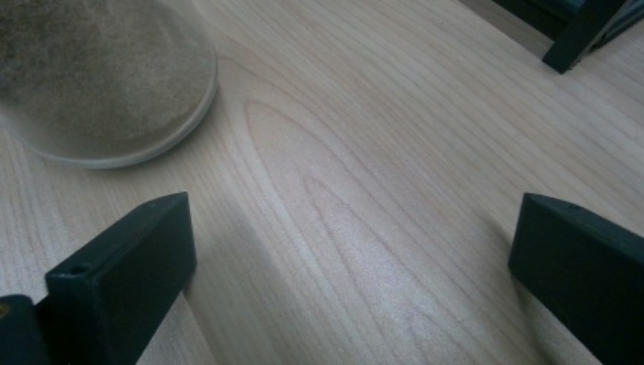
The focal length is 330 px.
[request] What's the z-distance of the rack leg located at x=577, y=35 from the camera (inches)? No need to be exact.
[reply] 6 in from the camera.
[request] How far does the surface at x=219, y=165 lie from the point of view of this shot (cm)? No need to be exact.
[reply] 15 cm from the camera.
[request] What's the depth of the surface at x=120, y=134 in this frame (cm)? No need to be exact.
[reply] That's 13 cm.
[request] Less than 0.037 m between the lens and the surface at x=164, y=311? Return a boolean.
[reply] False
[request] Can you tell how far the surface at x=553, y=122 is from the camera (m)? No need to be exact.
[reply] 0.16 m, roughly.
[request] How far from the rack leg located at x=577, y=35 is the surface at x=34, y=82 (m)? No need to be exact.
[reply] Straight line: 0.23 m.
